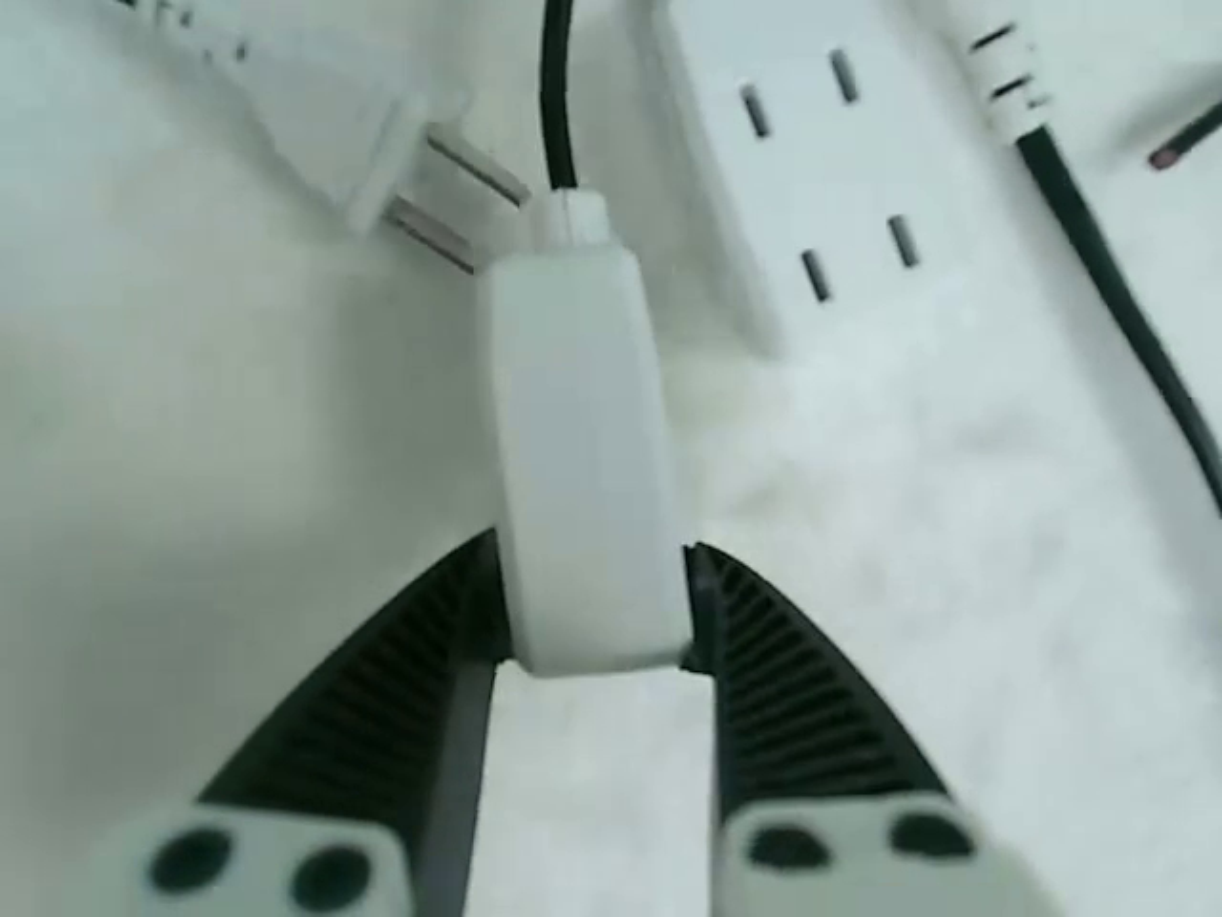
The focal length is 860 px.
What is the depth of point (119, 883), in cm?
7.0
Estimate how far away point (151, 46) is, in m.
0.147
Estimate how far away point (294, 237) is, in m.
0.149
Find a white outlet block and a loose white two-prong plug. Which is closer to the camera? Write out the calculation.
White outlet block: pixel (573, 459), depth ~ 10.7 cm
Loose white two-prong plug: pixel (354, 125), depth ~ 13.6 cm
Depths: 10.7 < 13.6
Answer: white outlet block
